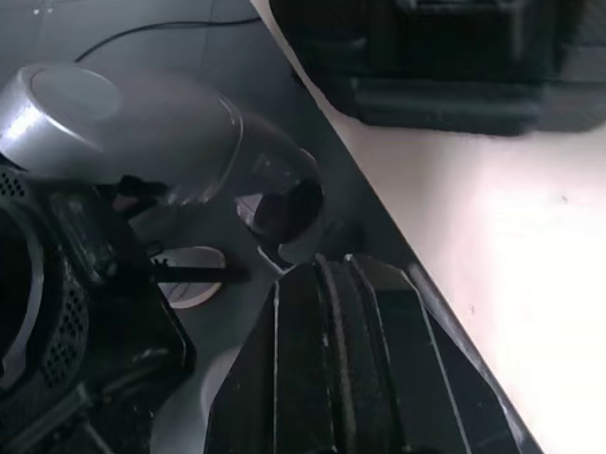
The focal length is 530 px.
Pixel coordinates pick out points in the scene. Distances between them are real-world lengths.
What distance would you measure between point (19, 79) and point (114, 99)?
0.055 m

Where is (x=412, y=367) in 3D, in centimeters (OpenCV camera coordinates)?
(1.3, 1.7, 6.4)

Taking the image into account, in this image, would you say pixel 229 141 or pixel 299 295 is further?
pixel 229 141

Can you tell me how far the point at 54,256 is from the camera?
22.2cm

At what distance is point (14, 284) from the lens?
200 millimetres

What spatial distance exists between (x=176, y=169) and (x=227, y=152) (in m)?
0.052

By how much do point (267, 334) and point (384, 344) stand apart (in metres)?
0.016

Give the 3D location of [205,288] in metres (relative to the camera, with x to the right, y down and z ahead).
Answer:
(-0.169, 0.107, 0.912)

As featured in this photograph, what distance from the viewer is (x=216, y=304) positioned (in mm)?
928

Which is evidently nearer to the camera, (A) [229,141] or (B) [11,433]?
(B) [11,433]

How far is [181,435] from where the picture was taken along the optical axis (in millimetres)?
241

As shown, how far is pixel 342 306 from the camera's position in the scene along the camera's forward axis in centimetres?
7.2

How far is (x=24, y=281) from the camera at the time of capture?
0.205 m

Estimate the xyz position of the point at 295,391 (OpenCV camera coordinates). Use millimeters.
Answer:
(-1, 19, 62)

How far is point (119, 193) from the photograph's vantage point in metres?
0.360

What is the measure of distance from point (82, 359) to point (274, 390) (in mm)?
183

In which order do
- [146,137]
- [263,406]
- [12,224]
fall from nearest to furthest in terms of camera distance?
[263,406] < [12,224] < [146,137]

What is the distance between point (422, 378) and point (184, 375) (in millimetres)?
228

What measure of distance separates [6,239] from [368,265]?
17.3cm

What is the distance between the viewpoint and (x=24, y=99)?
0.302m

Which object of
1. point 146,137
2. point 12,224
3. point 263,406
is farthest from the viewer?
point 146,137

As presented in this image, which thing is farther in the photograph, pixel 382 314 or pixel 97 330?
pixel 97 330

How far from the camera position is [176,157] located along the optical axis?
0.378m
